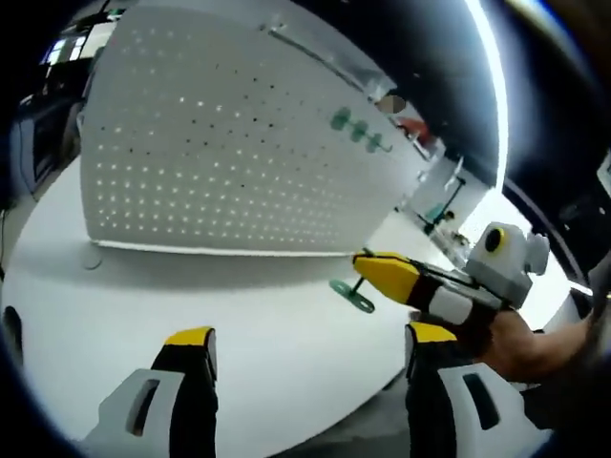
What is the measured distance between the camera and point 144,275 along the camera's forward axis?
238mm

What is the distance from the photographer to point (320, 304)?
1.319ft

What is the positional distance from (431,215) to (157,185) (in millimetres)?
2369

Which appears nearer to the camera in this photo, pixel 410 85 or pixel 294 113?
pixel 294 113

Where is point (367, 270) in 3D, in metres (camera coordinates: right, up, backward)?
(0.042, -0.026, -0.139)

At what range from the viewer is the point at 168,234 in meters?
0.28

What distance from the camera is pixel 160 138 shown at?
18.3 cm

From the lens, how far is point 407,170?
0.47 meters

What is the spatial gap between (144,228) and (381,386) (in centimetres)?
50.6

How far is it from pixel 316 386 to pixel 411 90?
13.453ft

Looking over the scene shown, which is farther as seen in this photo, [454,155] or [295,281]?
[454,155]

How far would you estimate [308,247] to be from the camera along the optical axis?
19.60 inches

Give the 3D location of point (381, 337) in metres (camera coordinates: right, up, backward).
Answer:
(0.169, -0.241, -0.405)

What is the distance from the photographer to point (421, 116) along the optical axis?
3.32 metres

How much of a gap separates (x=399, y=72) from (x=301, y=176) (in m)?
3.55

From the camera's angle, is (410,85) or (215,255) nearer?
(215,255)

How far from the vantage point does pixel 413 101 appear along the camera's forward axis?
115.36 inches
